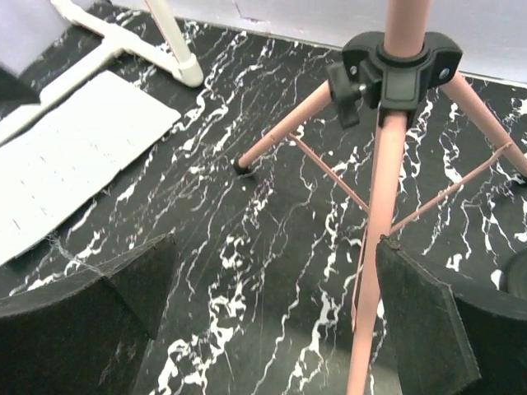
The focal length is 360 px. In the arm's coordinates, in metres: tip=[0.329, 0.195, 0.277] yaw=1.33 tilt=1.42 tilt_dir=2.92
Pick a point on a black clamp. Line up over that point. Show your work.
Black clamp: pixel (389, 80)
Spot straight below the gripper: (322, 347)
Offset right in the picture ~ 0.059 m
Offset up in the picture ~ 0.078 m
Picture right, in the arm's axes = (cos(yaw), sin(yaw)) = (cos(1.33), sin(1.33)) = (0.238, 0.971)
Picture up, in the arm's axes = (-sin(yaw), cos(yaw)) = (-0.971, 0.238)
Move = offset right * picture right + offset up * picture up = 0.059 * (0.238, 0.971) + 0.078 * (-0.971, 0.238) = (-0.062, 0.076) m
New position = tip + move = (0.329, 0.195) + (-0.062, 0.076) = (0.267, 0.271) m
Length of the move = sqrt((-0.062)**2 + 0.076**2) = 0.098 m
Lined up before the move (within 0.02 m)? 0.098 >= 0.02, so no
